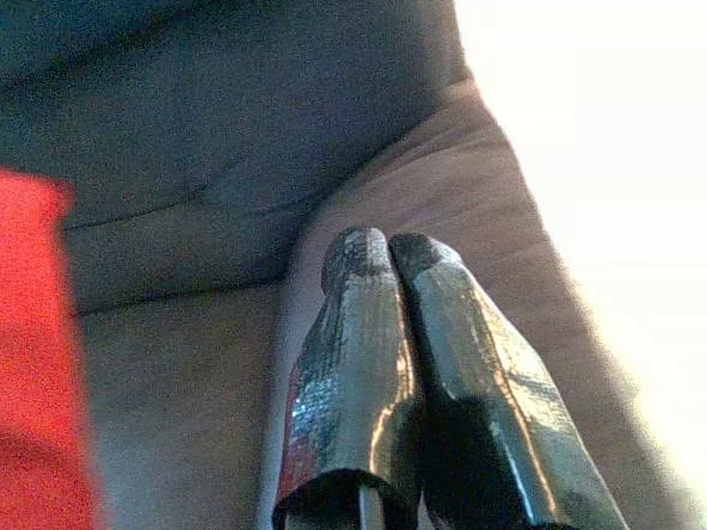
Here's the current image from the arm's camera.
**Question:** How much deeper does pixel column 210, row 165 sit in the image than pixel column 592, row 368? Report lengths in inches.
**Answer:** ~10 in.

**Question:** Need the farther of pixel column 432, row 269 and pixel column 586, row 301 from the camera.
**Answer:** Pixel column 586, row 301.

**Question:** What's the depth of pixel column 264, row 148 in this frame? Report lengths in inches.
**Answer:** ~18 in.

